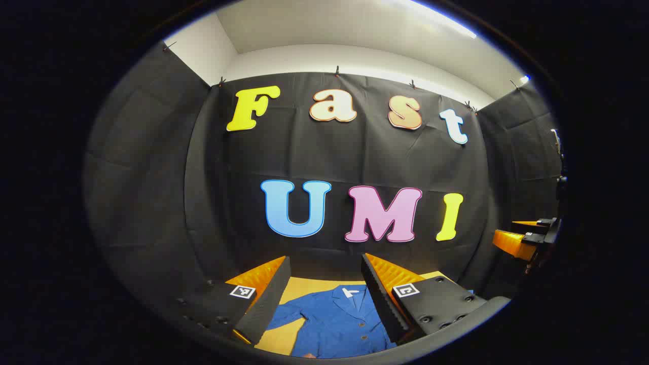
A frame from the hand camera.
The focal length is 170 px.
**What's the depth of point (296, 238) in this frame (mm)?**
That's 749 mm.

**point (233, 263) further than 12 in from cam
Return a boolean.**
True

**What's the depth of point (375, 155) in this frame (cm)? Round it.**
70 cm.

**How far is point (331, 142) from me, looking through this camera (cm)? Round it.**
I'd estimate 72 cm.

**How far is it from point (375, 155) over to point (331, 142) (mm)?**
Roughly 211 mm in a straight line.

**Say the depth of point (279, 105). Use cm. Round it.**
Roughly 73 cm from the viewpoint.

